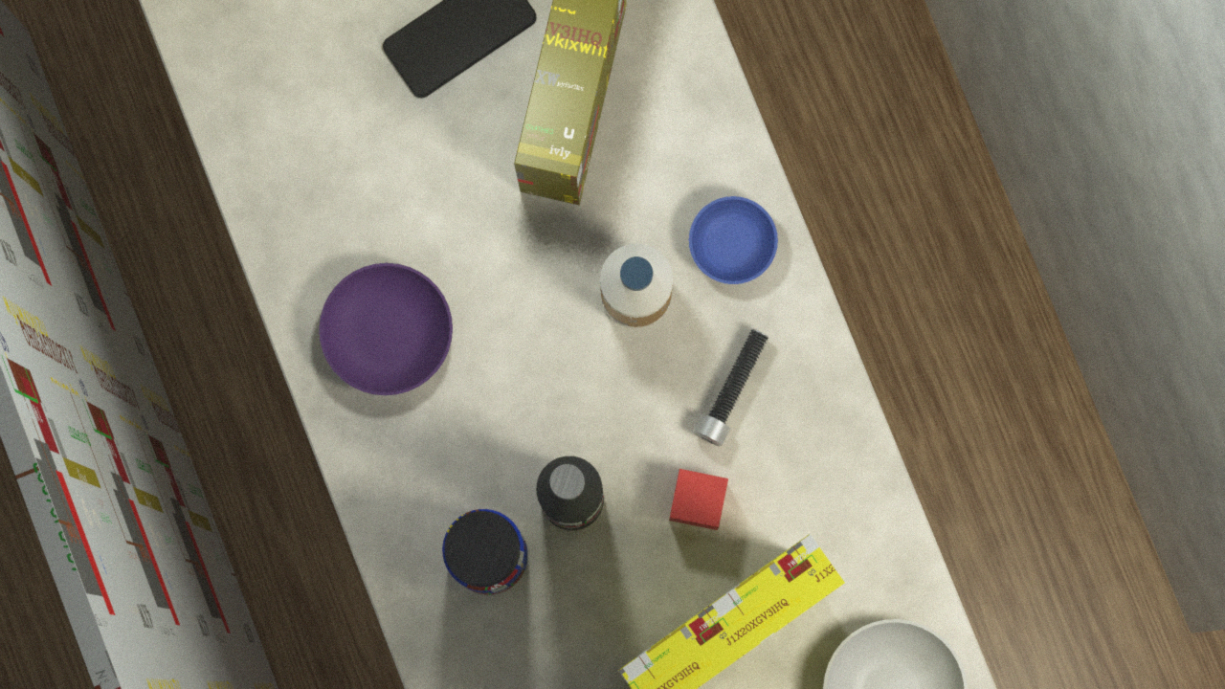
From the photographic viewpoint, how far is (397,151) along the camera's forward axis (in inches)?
109.99

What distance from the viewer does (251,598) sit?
134.58 inches

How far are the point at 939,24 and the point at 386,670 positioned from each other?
1.011 meters

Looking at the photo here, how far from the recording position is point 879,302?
345.6 cm

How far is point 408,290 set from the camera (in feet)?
9.084

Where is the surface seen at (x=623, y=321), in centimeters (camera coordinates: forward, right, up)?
(273.0, 1.0, 2.2)

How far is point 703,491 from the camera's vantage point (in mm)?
2706

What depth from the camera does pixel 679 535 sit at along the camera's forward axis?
2.748 m

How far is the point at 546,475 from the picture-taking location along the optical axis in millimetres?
2596

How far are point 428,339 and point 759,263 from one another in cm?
32.4

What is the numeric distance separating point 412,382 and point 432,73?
0.989ft

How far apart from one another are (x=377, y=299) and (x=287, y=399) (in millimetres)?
701

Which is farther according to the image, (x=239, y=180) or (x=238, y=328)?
(x=238, y=328)

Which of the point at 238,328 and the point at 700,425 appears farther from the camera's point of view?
the point at 238,328

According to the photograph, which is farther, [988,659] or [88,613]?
[988,659]

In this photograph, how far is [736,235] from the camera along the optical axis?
9.114ft

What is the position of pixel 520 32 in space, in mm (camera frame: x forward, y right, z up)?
(2800, -89, 302)

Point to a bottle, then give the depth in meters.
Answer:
[635, 285], 2.634 meters
